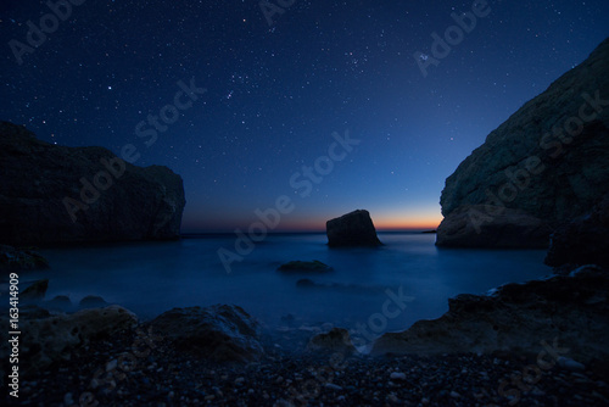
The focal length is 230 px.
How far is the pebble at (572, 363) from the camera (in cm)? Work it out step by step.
Edge pixels: (556, 360), (585, 367)
Physical size ≈ 28.9 cm
Size in pixels = √((585 - 556)² + (367 - 360)²) = 30 px
Distance from the camera = focal length × physical size / size in pixels = 230 × 28.9 / 30 = 221.6 cm
